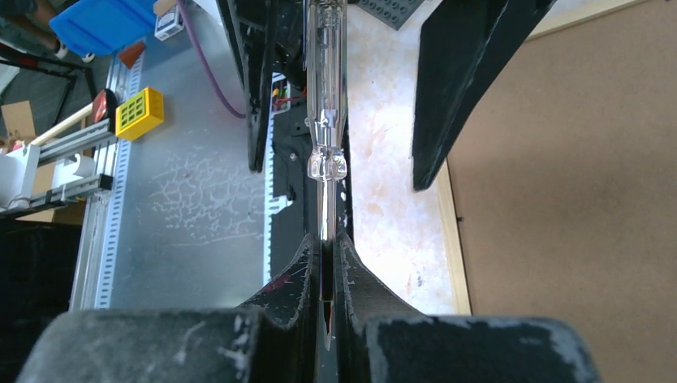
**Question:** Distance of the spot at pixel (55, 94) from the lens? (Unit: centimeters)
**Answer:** 272.8 centimeters

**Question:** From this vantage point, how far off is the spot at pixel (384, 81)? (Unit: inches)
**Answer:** 18.4 inches

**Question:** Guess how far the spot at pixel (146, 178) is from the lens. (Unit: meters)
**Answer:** 0.645 meters

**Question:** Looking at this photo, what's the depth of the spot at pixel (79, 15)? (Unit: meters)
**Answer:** 0.702 meters

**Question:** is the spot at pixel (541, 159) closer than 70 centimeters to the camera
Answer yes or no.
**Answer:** yes

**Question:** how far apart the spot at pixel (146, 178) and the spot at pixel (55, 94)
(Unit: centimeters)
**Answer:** 289.2 centimeters

